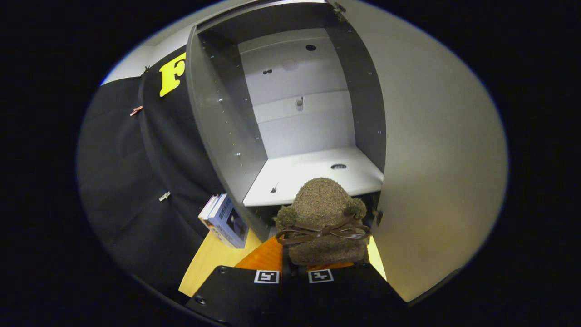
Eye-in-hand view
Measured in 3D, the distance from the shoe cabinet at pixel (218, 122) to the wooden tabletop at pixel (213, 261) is 24 inches.
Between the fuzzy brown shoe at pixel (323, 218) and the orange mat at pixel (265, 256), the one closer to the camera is the orange mat.
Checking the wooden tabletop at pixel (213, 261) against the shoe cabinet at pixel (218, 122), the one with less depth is the shoe cabinet.
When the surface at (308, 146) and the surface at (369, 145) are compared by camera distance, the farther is the surface at (308, 146).
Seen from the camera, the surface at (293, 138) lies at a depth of 22 inches.
